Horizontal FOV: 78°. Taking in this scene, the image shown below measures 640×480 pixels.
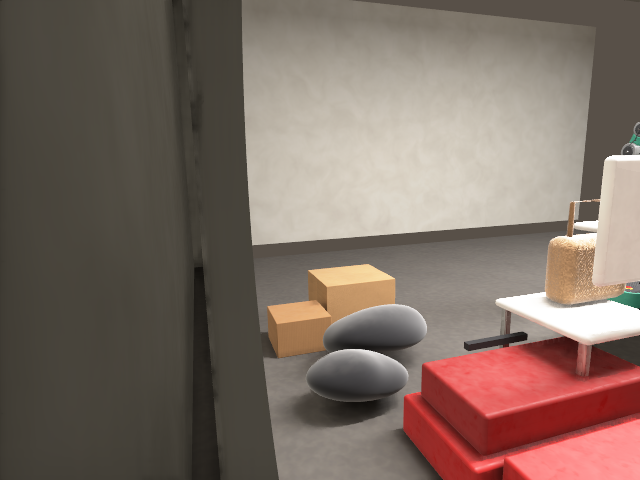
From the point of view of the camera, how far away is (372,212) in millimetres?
6366

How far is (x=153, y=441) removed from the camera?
63.4cm

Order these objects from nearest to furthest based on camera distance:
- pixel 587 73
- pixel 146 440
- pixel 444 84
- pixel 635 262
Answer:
pixel 146 440, pixel 635 262, pixel 444 84, pixel 587 73

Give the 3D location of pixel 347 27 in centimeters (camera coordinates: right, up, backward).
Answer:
(40.3, 311.7, -575.9)

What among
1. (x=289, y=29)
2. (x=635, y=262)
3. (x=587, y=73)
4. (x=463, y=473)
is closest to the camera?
(x=463, y=473)

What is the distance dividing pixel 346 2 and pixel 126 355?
6360mm

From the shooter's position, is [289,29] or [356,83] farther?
[356,83]

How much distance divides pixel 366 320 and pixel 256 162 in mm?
4096

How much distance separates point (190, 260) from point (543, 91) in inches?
269.28

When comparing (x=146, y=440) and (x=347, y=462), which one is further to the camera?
(x=347, y=462)

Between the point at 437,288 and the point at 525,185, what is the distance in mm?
4729

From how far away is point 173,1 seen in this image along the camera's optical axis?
13.411ft

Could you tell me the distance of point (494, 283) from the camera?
369.4cm

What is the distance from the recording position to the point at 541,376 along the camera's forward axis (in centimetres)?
146.3

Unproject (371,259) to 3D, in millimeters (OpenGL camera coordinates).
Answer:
(627, -237, -4776)

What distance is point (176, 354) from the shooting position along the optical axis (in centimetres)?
120.2

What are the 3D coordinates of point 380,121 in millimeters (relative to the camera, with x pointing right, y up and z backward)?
(948, 1857, -6151)

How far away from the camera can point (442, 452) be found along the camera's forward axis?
1.38m

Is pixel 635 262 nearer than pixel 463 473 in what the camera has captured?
No

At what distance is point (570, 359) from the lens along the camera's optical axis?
1584 mm

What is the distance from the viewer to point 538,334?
256.9 centimetres

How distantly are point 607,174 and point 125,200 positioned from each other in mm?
1447

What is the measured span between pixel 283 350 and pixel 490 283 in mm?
2293
